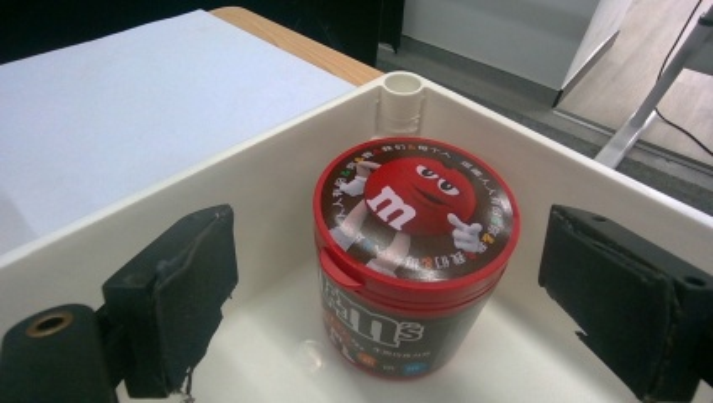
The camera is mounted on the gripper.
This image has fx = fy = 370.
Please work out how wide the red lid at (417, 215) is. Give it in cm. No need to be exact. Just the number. 6
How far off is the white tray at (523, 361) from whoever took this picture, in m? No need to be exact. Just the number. 0.15
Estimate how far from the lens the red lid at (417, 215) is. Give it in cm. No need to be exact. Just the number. 11
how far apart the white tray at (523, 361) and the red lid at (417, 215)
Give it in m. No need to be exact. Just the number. 0.09
